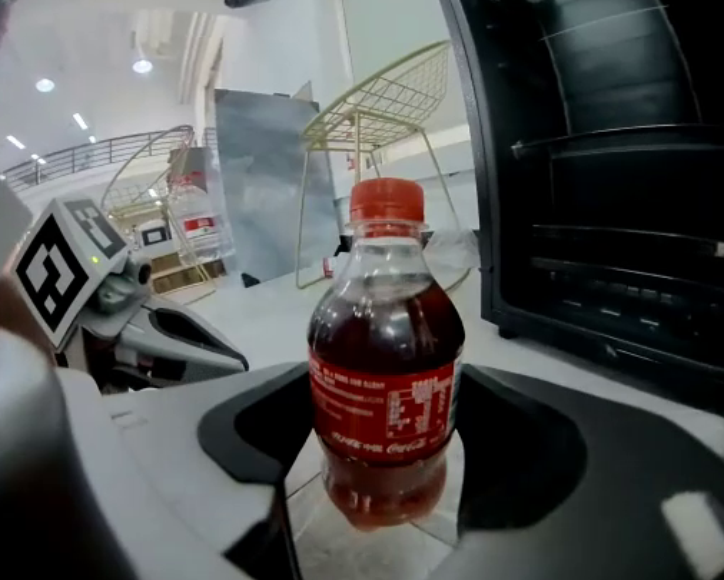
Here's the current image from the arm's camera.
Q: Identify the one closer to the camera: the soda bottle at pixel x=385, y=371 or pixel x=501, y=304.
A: The soda bottle at pixel x=385, y=371 is the nearer one.
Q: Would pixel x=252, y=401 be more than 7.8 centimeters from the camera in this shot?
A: no
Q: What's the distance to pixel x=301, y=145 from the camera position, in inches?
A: Maybe 34.0 inches.
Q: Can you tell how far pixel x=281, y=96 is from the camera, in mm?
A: It's about 734 millimeters away.
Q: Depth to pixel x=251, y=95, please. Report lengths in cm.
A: Roughly 65.1 centimeters from the viewpoint.
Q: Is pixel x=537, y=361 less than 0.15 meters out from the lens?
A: no
